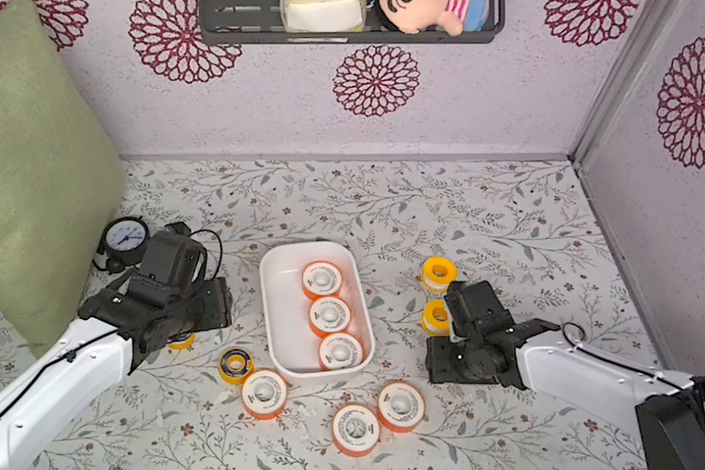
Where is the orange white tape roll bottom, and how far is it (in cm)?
(355, 429), 87.9 cm
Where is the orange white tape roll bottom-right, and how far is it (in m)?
(401, 404), 0.903 m
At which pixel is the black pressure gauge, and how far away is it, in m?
(126, 240), 1.074 m
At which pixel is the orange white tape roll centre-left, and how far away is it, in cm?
(265, 393), 91.0 cm
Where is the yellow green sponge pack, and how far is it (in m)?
(316, 1), 0.923 m
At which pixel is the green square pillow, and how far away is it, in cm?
(14, 207), 81.7 cm
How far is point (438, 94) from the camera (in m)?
1.184
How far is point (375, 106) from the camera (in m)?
1.208
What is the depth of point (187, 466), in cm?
84.9
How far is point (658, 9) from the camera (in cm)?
99.6
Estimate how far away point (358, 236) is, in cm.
111.5
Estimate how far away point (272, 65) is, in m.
1.125
